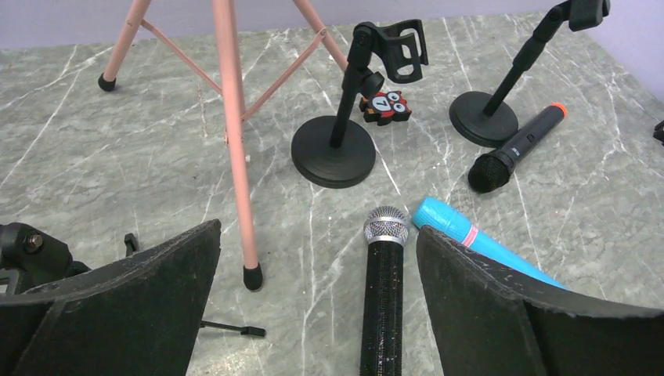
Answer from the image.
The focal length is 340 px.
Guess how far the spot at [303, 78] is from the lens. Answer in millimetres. 539
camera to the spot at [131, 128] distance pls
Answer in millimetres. 446
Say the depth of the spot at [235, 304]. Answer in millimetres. 347
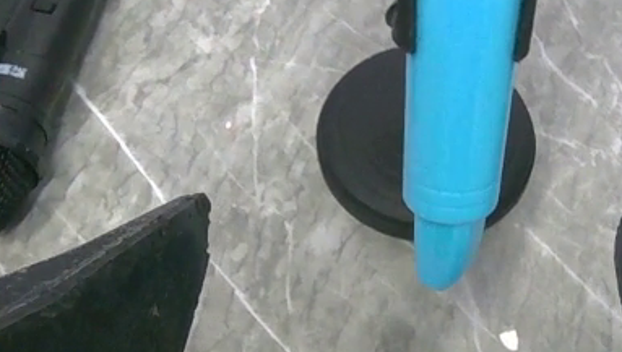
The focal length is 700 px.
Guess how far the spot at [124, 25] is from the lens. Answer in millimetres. 423
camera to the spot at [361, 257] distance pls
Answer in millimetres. 344
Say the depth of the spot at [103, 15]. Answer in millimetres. 427
